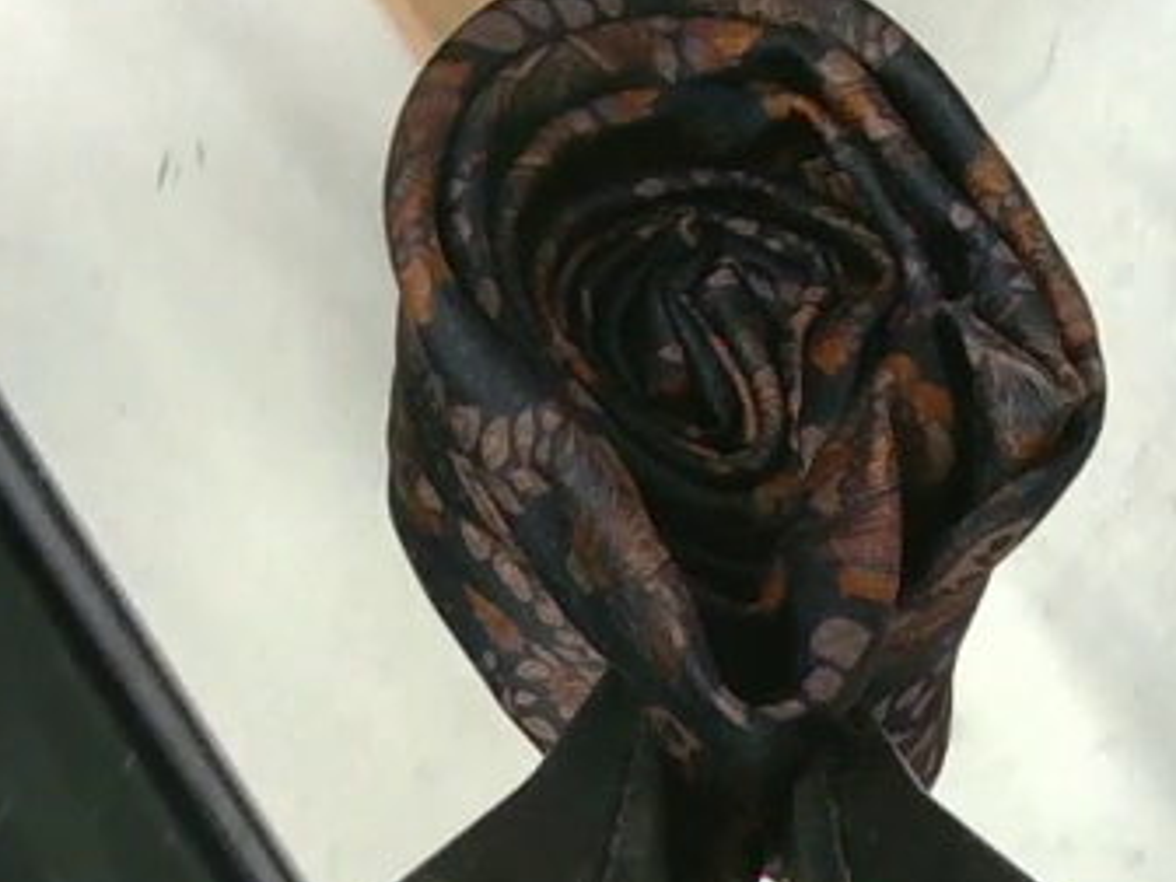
I need the width of the fabric.
A) 6.7 centimeters
B) 3.2 centimeters
Answer: A
